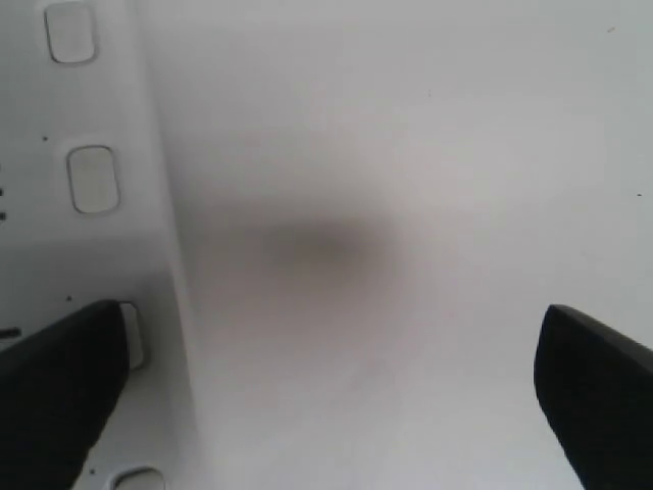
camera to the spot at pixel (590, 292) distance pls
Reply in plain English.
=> From the viewpoint of this photo, the spot at pixel (590, 292) is 191 mm away.
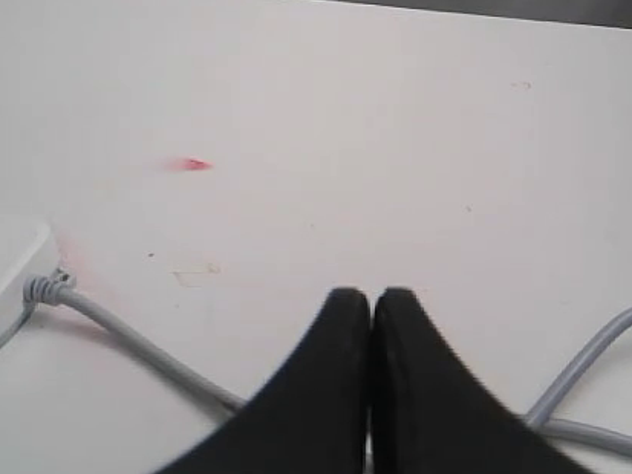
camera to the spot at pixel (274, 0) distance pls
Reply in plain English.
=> From the viewpoint of this photo, the spot at pixel (274, 0) is 689 mm away.
